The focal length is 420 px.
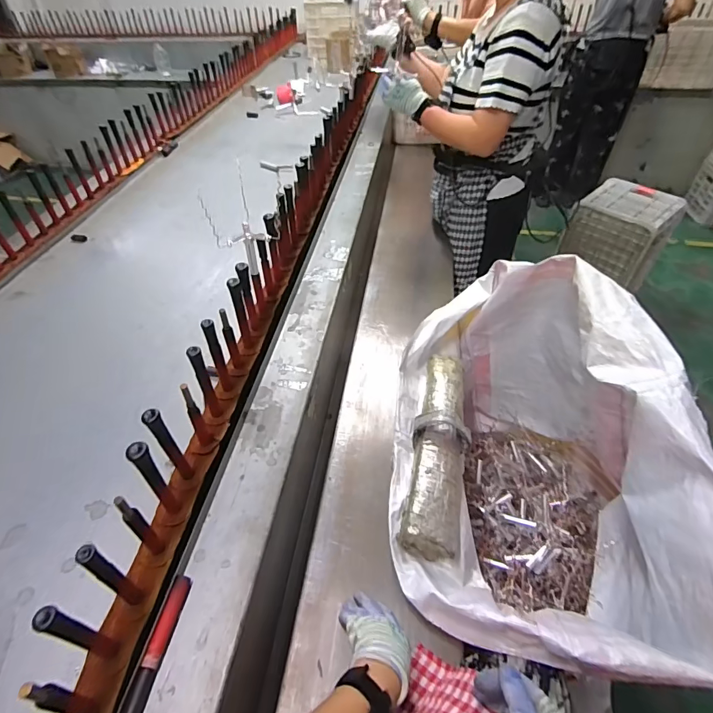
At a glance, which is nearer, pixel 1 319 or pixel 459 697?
pixel 459 697

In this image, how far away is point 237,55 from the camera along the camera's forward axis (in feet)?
6.584

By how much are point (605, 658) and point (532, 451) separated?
2.232 ft

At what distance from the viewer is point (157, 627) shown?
45.7cm

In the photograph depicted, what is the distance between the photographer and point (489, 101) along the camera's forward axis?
1037mm

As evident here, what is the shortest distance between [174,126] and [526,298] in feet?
4.593

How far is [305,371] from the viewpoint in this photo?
0.733 m

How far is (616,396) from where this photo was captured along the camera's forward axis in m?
0.752

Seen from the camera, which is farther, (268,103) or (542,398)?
(268,103)

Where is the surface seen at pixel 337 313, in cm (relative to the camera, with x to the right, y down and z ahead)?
(-4.4, -9.9, 95.3)

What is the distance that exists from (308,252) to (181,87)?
45.30 inches

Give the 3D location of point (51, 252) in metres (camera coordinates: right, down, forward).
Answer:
(-0.749, -0.255, 0.985)

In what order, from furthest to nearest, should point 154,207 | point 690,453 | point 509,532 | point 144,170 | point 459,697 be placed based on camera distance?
point 144,170, point 154,207, point 509,532, point 690,453, point 459,697

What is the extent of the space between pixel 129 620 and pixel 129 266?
2.585 ft

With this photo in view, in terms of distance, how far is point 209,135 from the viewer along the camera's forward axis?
5.051 ft

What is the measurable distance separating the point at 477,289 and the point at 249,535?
2.532 feet

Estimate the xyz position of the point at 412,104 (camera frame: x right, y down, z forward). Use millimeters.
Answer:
(153, -698, 1155)

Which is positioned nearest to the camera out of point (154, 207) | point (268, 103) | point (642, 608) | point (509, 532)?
point (642, 608)

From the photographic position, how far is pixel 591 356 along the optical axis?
2.564 feet

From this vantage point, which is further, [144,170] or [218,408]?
[144,170]

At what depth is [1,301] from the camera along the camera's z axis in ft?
2.832

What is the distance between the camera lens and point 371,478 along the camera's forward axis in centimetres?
79.0

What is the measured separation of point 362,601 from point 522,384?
2.532ft
